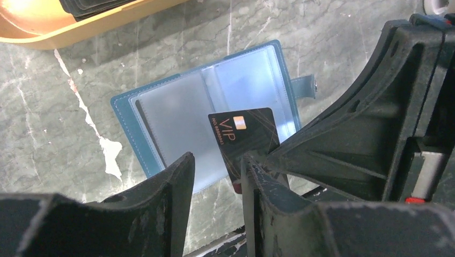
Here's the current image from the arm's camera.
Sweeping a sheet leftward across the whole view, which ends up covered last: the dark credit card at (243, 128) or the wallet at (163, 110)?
the wallet
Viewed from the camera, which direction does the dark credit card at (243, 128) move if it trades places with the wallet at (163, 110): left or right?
left
